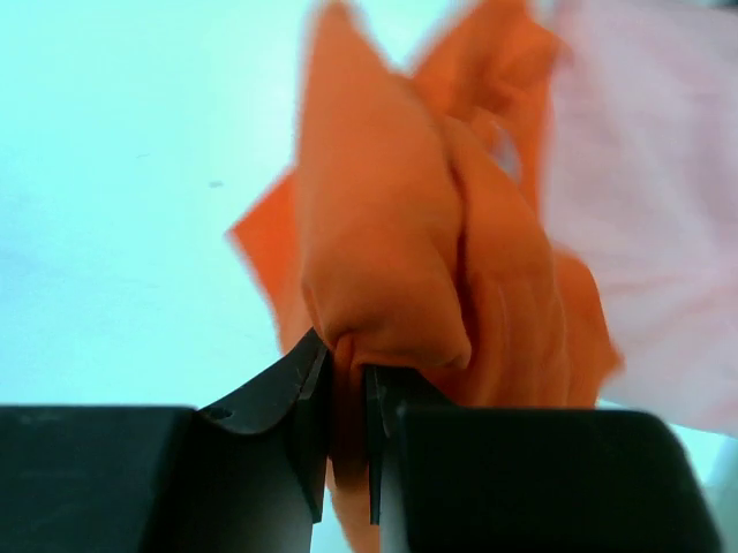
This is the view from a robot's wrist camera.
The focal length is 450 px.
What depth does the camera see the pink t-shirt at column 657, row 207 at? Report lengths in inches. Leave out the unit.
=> 9.8
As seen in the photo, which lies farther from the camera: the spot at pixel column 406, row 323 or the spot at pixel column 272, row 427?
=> spot at pixel column 406, row 323
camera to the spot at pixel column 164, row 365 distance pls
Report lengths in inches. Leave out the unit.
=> 13.1
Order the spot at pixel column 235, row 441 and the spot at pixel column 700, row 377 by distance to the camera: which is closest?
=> spot at pixel column 235, row 441
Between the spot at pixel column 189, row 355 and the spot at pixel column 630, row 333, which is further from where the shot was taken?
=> spot at pixel column 189, row 355
